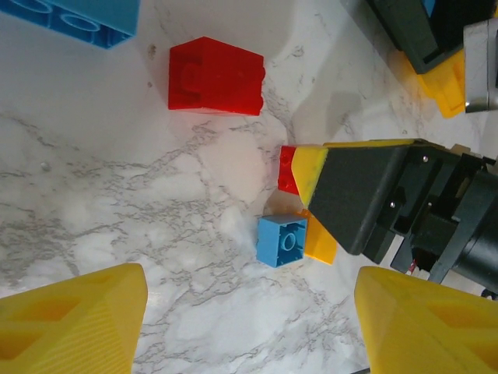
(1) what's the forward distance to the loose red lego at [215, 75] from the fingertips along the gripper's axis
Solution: 8.0 cm
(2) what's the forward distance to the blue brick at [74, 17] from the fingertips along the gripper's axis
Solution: 5.8 cm
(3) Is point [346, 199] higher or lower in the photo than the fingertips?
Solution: higher
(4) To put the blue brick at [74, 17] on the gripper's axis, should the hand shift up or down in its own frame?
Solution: up
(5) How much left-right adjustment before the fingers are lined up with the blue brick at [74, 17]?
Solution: 6.6 cm to the left
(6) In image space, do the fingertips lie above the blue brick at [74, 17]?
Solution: no
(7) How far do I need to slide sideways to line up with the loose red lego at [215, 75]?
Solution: 1.7 cm to the left
